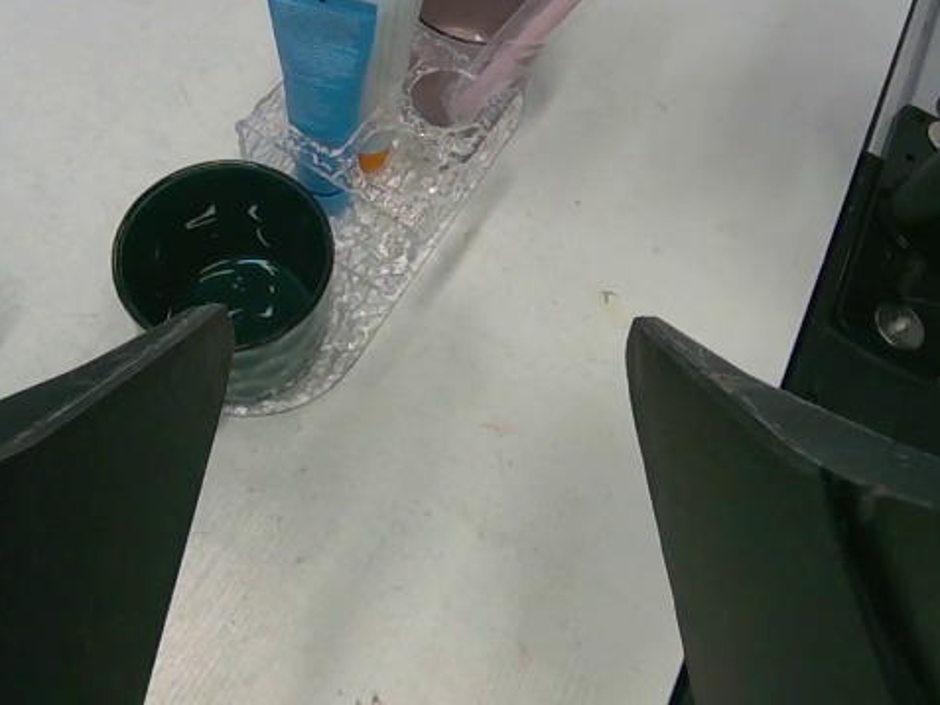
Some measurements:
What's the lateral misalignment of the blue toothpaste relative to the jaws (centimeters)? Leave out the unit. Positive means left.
4.8
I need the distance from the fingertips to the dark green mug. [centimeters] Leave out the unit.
24.4
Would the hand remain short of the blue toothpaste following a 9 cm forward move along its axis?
yes
